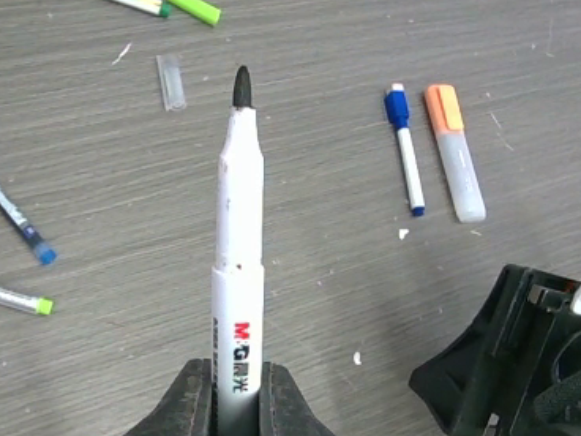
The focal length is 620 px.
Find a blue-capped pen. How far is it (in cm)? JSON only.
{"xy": [398, 112], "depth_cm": 47.9}
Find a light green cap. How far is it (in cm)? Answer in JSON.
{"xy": [187, 2], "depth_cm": 45.7}
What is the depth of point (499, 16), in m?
0.561
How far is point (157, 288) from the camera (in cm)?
39.4
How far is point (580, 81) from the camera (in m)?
0.567
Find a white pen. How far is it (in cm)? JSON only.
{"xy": [236, 281], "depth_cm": 11.4}
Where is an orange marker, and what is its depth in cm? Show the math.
Position in the image: (439, 97)
Endpoints: (437, 86), (472, 222)
Apparent size = √((472 − 437)² + (222 − 86)²) = 140 px
True size ≈ 11.5 cm
Distance = focal length × true size / apparent size = 620 × 11.5 / 140 = 50.9 cm
